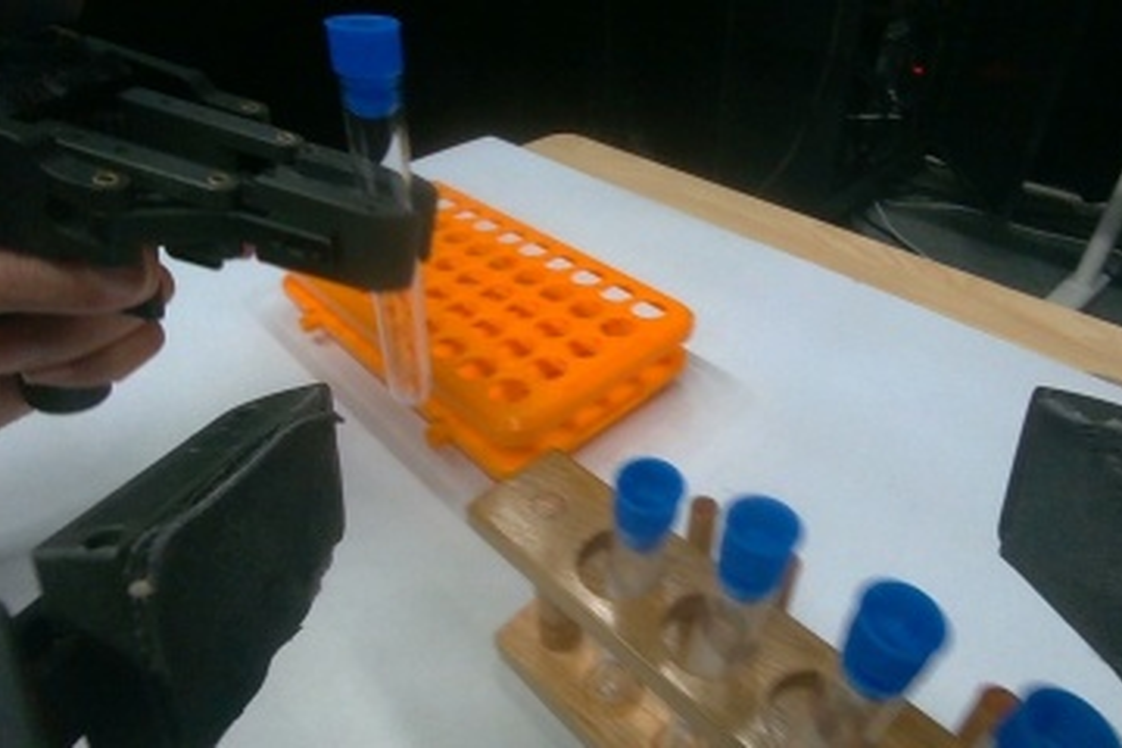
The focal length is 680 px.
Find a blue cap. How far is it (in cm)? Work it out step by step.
Position in the image: (896, 628)
Opposite edges: (849, 682), (923, 593)
Size in pixels = √((923 − 849)² + (682 − 593)²) = 116 px
Physical size ≈ 2.2 cm
Distance from the camera = focal length × physical size ÷ size in pixels = 680 × 2.2 ÷ 116 = 12.9 cm
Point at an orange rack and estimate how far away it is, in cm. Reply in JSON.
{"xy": [559, 335], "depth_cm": 33.5}
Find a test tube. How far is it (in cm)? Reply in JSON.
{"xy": [359, 32], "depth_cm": 15.2}
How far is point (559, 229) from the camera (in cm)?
51.2
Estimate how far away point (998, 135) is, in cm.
158.4
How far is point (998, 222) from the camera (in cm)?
154.2
